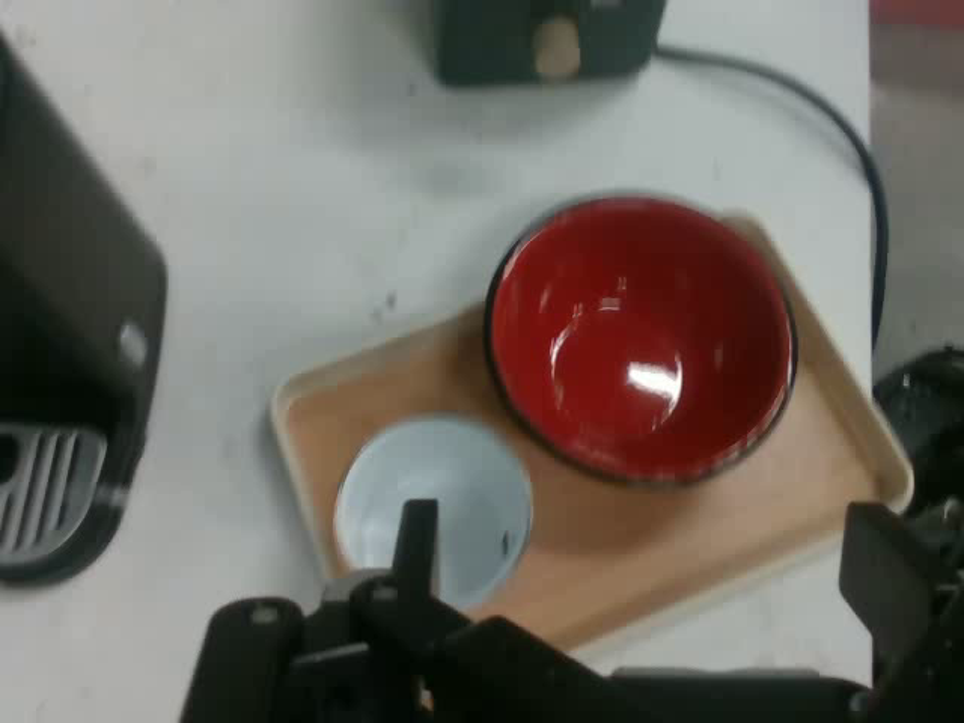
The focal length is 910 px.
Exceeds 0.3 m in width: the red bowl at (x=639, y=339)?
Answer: No
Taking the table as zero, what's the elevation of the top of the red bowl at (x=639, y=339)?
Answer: 0.063 m
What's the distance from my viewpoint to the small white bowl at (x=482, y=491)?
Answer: 0.469 m
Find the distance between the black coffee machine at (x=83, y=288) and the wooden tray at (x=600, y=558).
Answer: 0.279 m
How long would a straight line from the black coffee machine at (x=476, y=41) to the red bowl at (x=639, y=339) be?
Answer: 0.196 m
